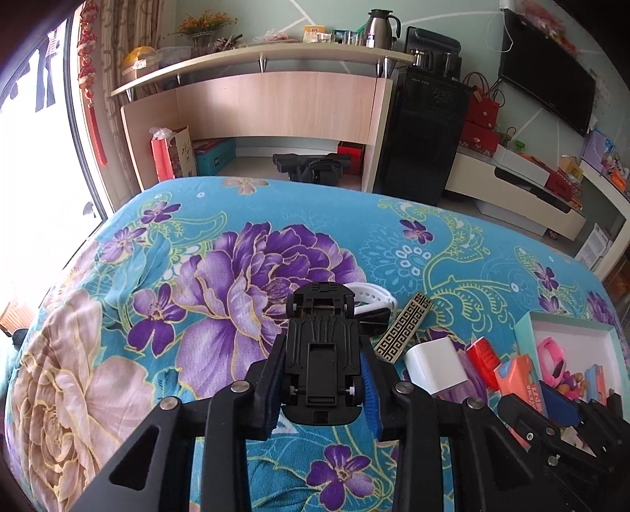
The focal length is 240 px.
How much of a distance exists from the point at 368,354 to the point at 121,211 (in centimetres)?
44.6

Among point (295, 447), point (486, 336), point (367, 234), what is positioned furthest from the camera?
point (367, 234)

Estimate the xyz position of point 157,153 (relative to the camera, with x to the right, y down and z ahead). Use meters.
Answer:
(-0.838, -0.643, 0.921)

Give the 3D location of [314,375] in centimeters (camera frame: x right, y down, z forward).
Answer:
(-0.2, 4.1, 9.6)

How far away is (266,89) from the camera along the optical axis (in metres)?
0.993

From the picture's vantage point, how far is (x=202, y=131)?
119.0 centimetres

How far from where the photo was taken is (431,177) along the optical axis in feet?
3.526

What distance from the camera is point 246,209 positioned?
12.13 inches

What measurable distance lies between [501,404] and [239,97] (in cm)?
154.3

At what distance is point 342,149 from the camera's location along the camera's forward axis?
1.236m

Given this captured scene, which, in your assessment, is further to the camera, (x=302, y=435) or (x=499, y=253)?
(x=499, y=253)

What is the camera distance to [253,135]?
47.81 inches

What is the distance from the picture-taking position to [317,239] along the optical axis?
274 mm

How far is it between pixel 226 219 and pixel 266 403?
27.1 cm

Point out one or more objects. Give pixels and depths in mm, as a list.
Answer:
- black toy car [321,354]: 102 mm

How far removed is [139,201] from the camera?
32.5cm

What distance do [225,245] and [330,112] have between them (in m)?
1.177

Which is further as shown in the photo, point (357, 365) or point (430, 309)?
point (430, 309)
